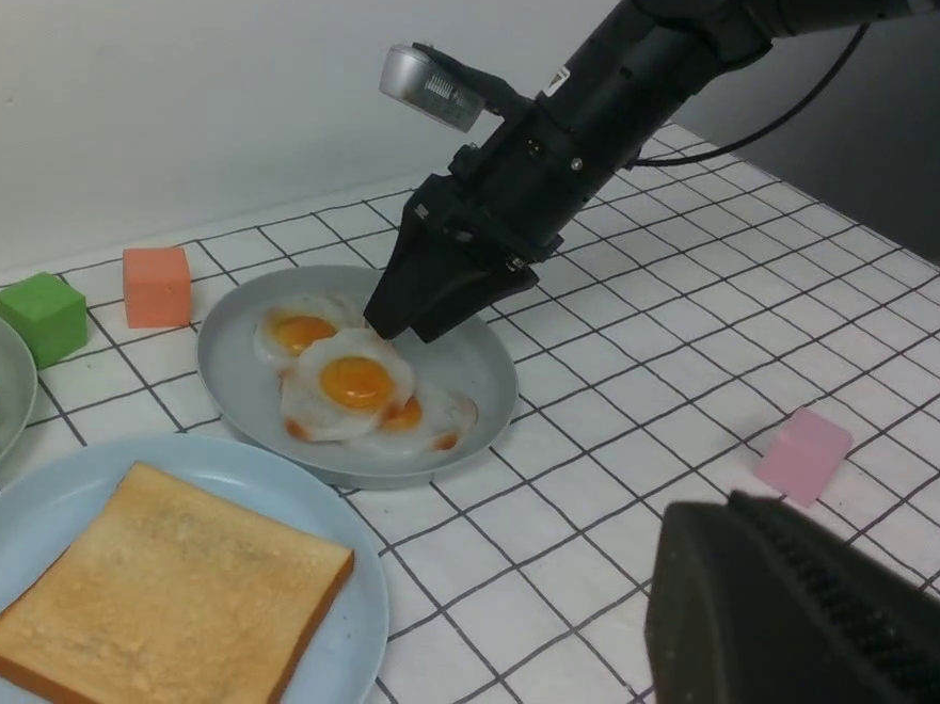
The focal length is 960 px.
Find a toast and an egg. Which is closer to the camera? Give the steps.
Toast: at (170, 614), depth ~ 39.5 cm
Egg: at (313, 316), depth ~ 59.4 cm
Compare the depths: 39.5 < 59.4
Closer: toast
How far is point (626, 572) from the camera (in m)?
0.48
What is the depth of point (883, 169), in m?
1.32
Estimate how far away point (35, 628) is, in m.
0.38
